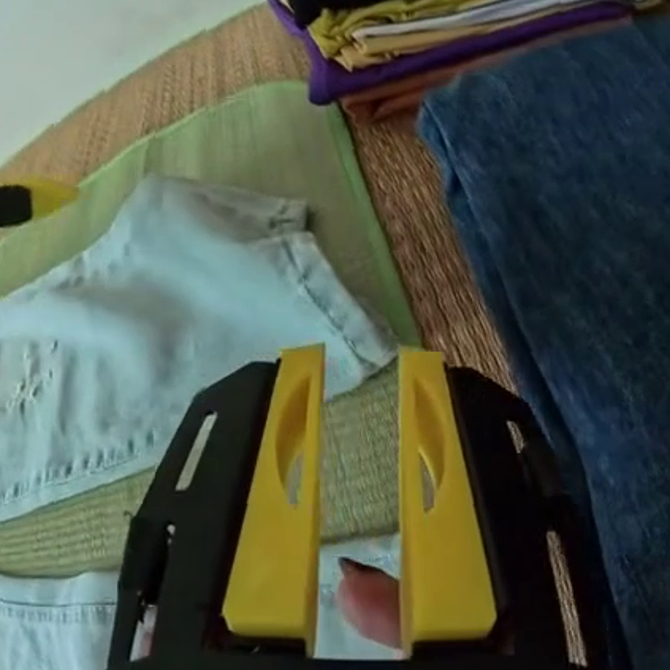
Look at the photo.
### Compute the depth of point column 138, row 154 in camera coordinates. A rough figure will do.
49 centimetres

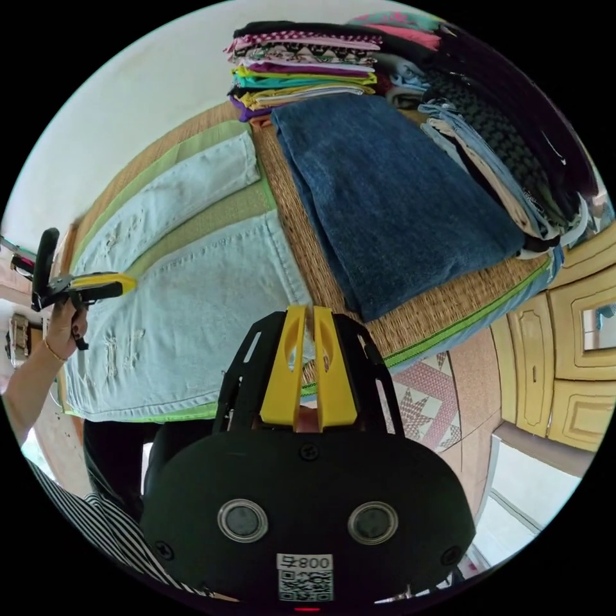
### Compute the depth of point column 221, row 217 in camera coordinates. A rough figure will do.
25 centimetres

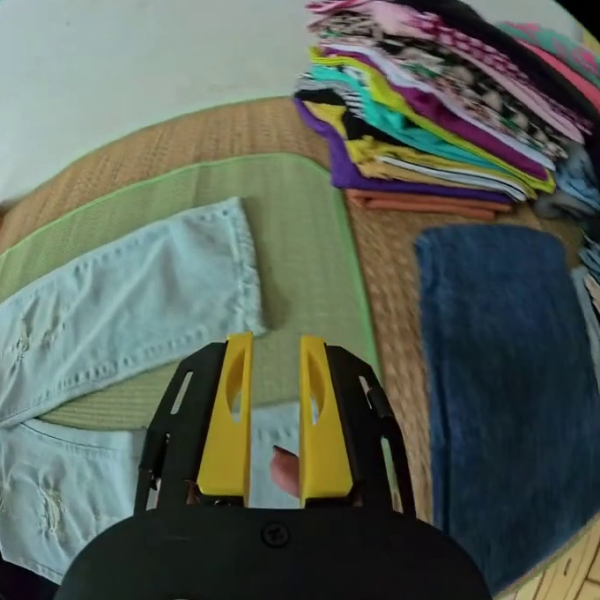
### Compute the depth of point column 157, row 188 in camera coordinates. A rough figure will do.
38 centimetres

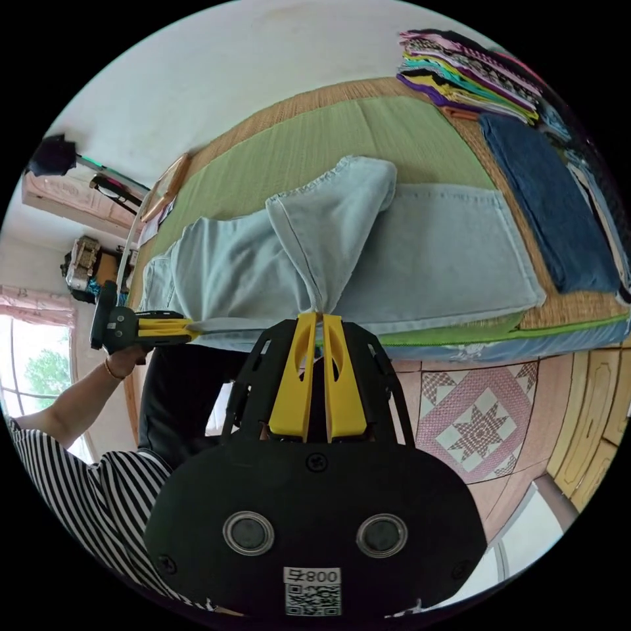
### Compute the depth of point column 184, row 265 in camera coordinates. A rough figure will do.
47 centimetres

